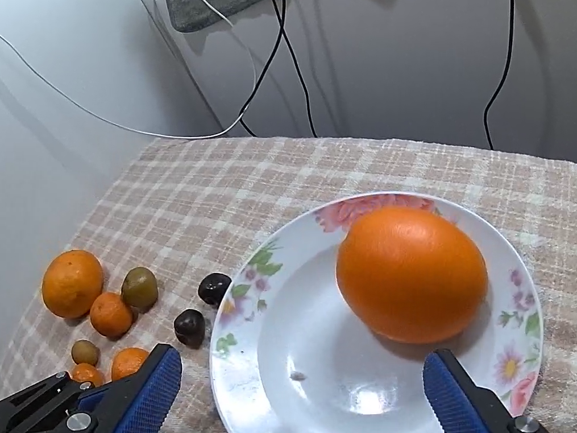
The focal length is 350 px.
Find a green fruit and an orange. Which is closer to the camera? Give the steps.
Green fruit: at (141, 286), depth ≈ 26.9 cm
Orange: at (412, 276), depth ≈ 14.8 cm
Depths: 14.8 < 26.9
Closer to the camera: orange
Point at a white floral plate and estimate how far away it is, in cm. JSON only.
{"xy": [324, 404], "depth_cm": 18.1}
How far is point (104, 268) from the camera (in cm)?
33.8
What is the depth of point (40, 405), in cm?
13.6
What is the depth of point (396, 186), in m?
0.263
